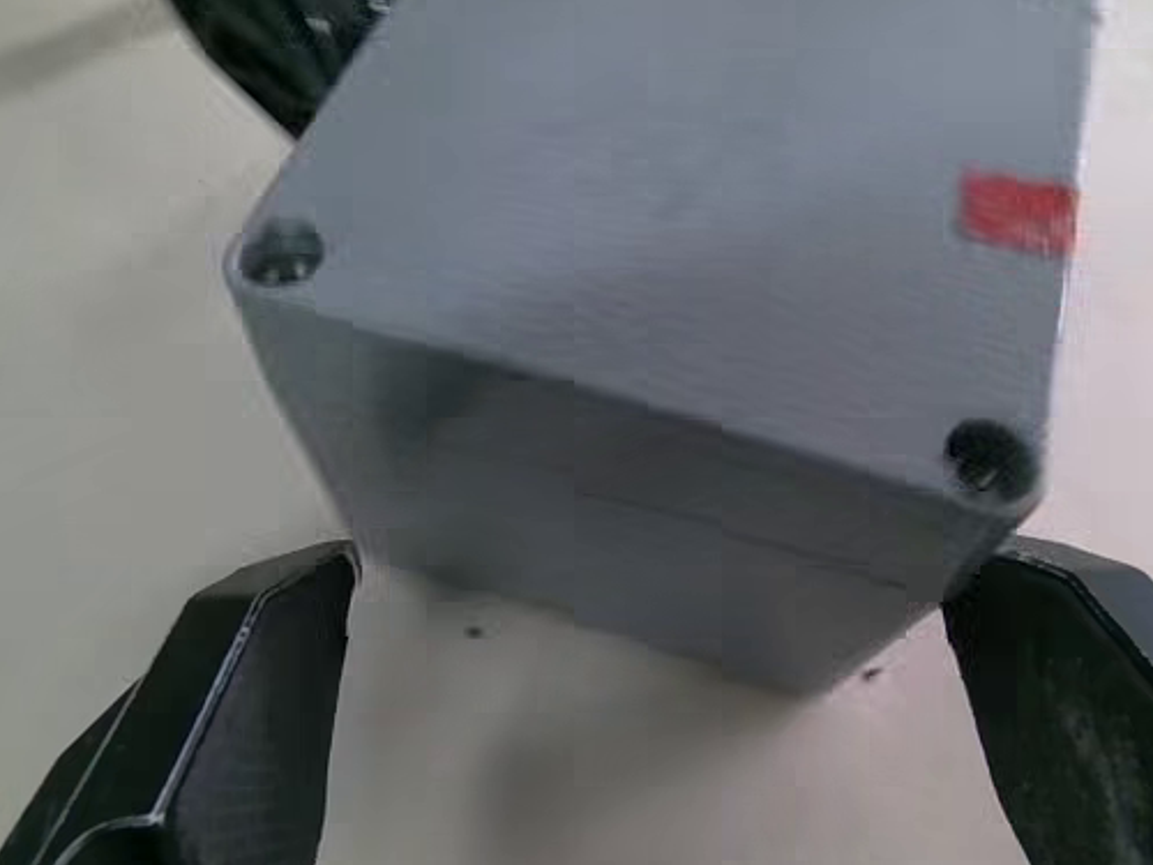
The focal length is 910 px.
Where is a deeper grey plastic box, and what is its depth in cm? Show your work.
Location: (644, 333)
Opposite edges: (232, 258), (1052, 347)
Span in pixels = √((1052 - 232)² + (347 - 258)²) = 825 px
Real span ≈ 6.8 cm
Depth = focal length · real span / span in pixels = 910 · 6.8 / 825 = 7.5 cm
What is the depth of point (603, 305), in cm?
7.4
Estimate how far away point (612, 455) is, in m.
0.078
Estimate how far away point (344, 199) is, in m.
0.078
